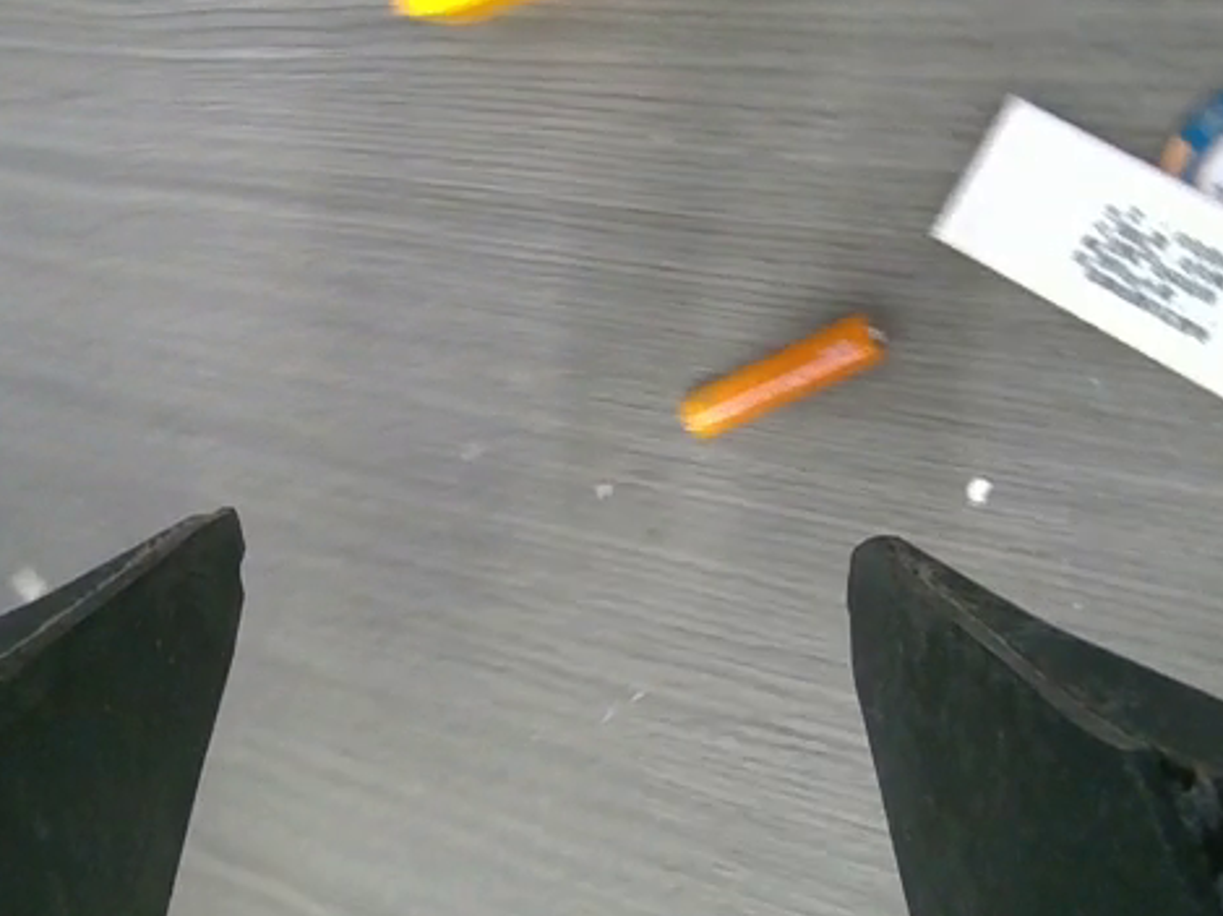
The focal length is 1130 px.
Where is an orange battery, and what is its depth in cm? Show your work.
Position in the image: (843, 351)
Opposite edges: (686, 425), (877, 333)
Size in pixels = sqrt((877 - 686)^2 + (425 - 333)^2) = 212 px
Actual size: about 4.3 cm
Depth = focal length * actual size / size in pixels = 1130 * 4.3 / 212 = 22.9 cm
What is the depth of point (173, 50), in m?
0.28
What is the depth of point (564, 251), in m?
0.25
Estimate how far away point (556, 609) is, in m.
0.27
